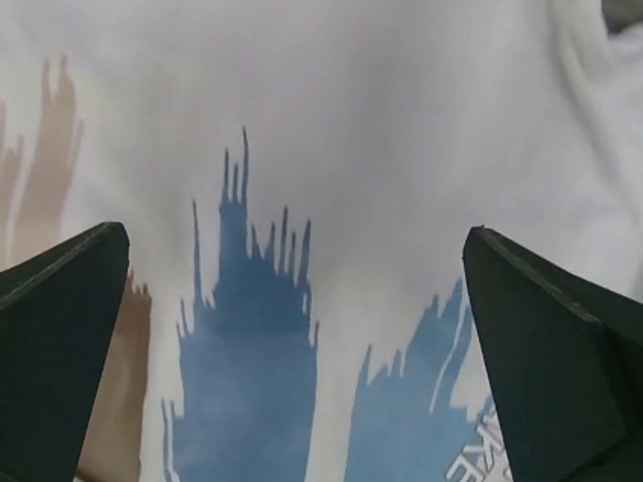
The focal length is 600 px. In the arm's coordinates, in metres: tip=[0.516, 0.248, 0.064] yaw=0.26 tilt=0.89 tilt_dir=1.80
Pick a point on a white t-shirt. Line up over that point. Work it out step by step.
White t-shirt: at (225, 34)
Going straight down, the gripper lands at: (289, 230)
Gap right in the picture: about -0.020 m
Gap up in the picture: about 0.060 m
Picture right, in the arm's axes = (cos(yaw), sin(yaw)) = (cos(0.26), sin(0.26)) = (0.966, 0.257)
Picture up, in the arm's axes = (-sin(yaw), cos(yaw)) = (-0.257, 0.966)
Move = gap right * picture right + gap up * picture up = -0.020 * (0.966, 0.257) + 0.060 * (-0.257, 0.966) = (-0.035, 0.053) m
New position = tip + move = (0.516, 0.248) + (-0.035, 0.053) = (0.481, 0.301) m
Distance to move = sqrt((-0.035)^2 + 0.053^2) = 0.064 m
Lined up already (within 0.02 m)? 0.064 >= 0.02, so no
